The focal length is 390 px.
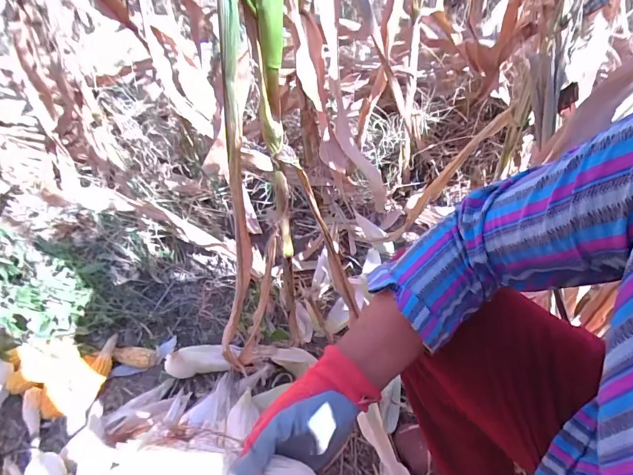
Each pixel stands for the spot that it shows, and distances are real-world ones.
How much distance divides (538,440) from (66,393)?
38.75 inches

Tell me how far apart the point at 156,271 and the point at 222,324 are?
0.823ft

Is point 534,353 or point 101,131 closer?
point 534,353

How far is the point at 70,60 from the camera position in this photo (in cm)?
117.1

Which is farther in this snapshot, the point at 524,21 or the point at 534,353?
the point at 524,21

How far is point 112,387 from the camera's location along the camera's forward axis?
3.087 ft

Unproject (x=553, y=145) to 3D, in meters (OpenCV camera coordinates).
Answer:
(0.250, -0.097, 0.394)

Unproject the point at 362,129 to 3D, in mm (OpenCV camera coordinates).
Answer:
(129, -301, 1080)

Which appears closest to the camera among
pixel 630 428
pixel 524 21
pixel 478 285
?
pixel 630 428

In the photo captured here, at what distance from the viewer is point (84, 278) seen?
3.480ft

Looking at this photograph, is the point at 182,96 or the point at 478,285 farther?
the point at 182,96

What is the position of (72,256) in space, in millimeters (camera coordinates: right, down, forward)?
(-660, 53, 1101)

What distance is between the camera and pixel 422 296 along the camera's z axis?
0.370m

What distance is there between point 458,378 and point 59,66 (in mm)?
1318

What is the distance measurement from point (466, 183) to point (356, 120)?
406 mm

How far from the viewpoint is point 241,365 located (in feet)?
2.699

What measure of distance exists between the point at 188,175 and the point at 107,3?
2.822 ft

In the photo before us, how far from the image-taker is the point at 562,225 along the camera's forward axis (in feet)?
0.871

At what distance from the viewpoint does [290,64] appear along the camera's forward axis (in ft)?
4.615

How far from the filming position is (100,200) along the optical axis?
42.26 inches

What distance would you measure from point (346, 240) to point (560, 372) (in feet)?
2.236

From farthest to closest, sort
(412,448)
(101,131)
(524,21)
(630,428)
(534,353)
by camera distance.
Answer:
1. (101,131)
2. (524,21)
3. (412,448)
4. (534,353)
5. (630,428)

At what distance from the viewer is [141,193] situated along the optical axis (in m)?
1.208
